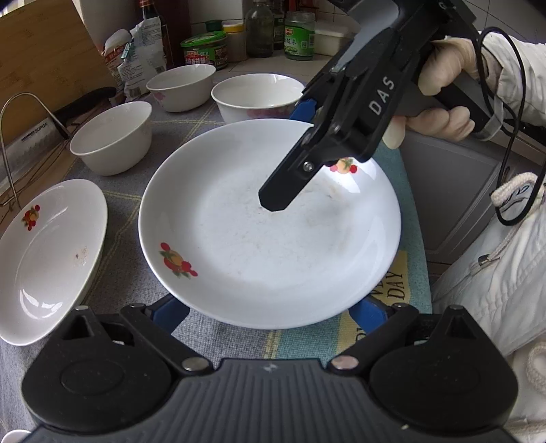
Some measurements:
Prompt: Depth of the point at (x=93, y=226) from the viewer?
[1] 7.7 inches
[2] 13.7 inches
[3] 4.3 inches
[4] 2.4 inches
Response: 1

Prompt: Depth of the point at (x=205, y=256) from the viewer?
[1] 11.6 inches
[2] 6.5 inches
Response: 2

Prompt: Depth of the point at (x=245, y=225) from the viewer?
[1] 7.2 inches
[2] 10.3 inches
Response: 1

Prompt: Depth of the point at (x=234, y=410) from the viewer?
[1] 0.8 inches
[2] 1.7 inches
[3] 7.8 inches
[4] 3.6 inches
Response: 2

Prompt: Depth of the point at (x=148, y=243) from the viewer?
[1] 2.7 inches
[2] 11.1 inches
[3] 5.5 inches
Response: 3

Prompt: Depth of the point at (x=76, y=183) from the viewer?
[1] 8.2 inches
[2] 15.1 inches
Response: 1

